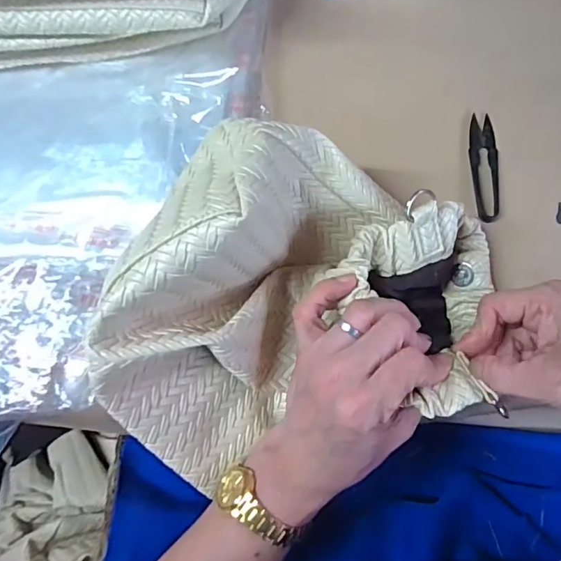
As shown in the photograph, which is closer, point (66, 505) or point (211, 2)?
point (211, 2)

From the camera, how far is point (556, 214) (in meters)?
0.356

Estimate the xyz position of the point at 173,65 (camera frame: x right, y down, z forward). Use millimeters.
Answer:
(-90, -190, 436)

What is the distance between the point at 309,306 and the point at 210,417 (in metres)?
0.098

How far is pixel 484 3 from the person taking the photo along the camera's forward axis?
421 millimetres

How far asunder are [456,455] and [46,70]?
48.1cm

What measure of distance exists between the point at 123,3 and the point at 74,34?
0.164 ft

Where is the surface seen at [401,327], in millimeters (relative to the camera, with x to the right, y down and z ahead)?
(71, 26, 276)

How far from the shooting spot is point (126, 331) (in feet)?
0.931

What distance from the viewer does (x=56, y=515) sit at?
32.20 inches

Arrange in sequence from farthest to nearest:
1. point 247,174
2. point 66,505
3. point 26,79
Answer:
point 66,505
point 26,79
point 247,174

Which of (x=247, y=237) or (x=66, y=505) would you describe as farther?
(x=66, y=505)

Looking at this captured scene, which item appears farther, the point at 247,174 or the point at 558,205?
the point at 558,205

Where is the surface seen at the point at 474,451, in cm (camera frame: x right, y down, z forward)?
(16.3, 14.2, 40.0)

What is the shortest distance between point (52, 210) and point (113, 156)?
0.200 ft

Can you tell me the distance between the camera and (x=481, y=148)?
0.381 m

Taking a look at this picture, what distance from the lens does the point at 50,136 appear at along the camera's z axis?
438mm

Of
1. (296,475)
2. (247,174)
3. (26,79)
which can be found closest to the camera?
(247,174)

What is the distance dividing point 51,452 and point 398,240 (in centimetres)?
75.9

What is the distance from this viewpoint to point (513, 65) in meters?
0.397

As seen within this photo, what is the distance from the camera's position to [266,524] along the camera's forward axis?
12.15 inches

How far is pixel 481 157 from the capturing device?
0.379 m

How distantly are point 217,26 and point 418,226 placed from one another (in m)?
0.272
